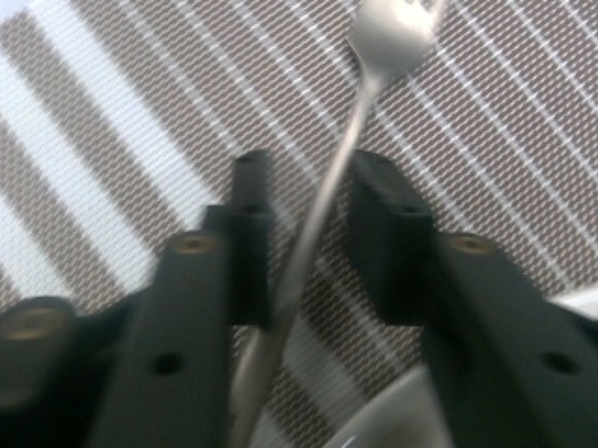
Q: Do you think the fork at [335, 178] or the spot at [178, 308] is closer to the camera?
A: spot at [178, 308]
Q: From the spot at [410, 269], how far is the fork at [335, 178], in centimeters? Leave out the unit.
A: 3.8
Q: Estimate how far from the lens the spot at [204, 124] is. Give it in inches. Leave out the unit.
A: 4.4
